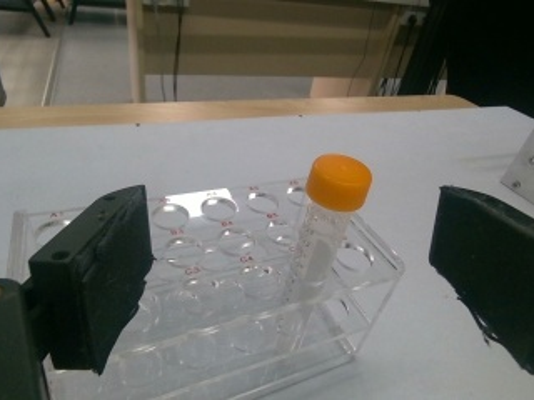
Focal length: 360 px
The estimated width of the orange cap at (337, 185) is 21 mm.
From where the picture was taken, the orange cap at (337, 185) is about 119 mm away.
